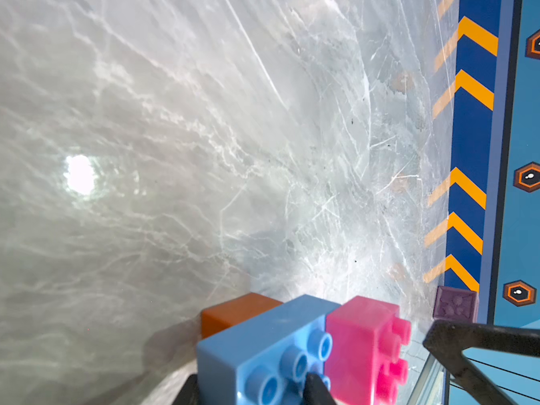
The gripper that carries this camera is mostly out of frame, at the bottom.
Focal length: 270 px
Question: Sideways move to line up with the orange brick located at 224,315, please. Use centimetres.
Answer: left: 1.2 cm

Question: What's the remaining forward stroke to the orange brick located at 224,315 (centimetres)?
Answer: about 2.0 cm

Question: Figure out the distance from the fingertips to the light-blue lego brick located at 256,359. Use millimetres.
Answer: about 24 mm

